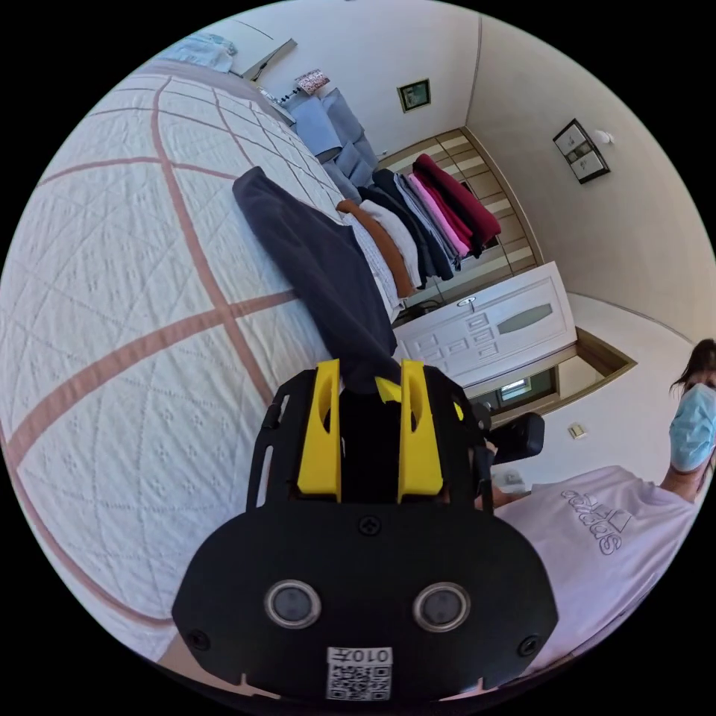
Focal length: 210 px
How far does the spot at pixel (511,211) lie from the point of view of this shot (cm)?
247.0 centimeters.

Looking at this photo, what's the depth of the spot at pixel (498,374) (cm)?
216.7 centimeters.

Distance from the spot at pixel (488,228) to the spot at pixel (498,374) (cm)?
217.0 centimeters.

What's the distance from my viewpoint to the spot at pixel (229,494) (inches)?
4.2 inches.

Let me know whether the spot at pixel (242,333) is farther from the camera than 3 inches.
Yep.

